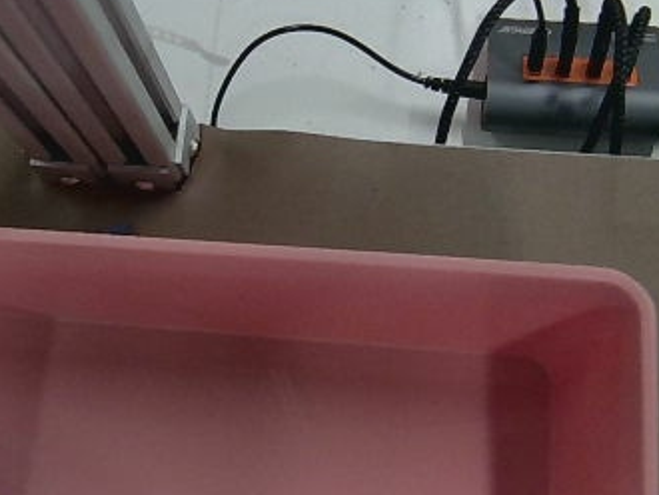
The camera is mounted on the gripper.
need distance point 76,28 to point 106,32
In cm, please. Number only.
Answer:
1.2
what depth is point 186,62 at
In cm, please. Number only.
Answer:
53.4
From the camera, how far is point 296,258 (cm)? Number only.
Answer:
28.2
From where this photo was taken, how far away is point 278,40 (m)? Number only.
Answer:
0.534
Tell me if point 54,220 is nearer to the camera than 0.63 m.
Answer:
Yes
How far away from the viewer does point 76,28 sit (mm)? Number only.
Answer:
265
